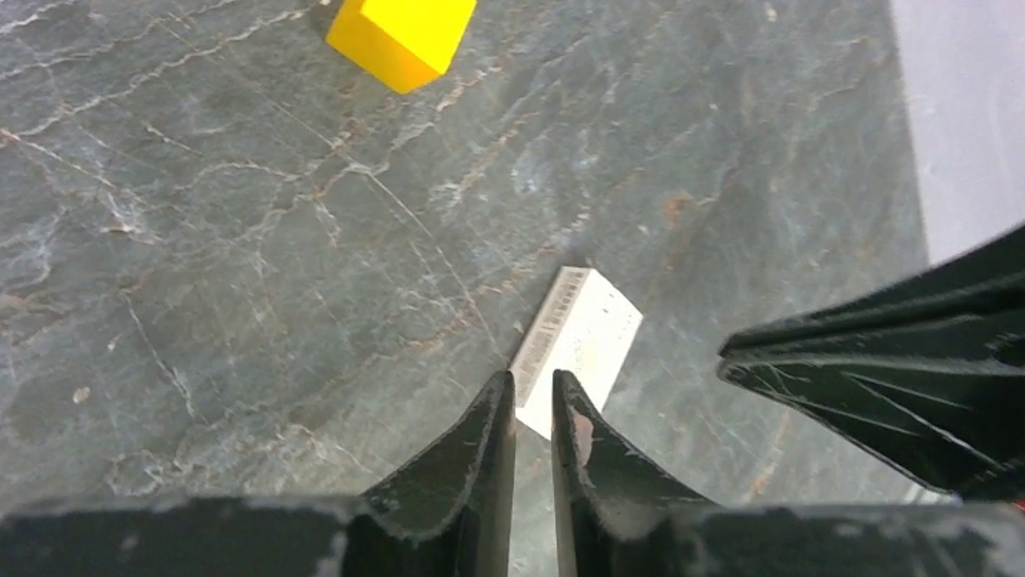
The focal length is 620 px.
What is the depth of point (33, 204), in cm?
12.8
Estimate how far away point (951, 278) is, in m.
0.17
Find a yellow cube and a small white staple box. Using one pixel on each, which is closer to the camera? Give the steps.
Yellow cube: pixel (410, 5), depth ≈ 15.4 cm
Small white staple box: pixel (586, 322), depth ≈ 20.8 cm
Compare the depths: 15.4 < 20.8
Answer: yellow cube
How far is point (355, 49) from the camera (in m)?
0.16
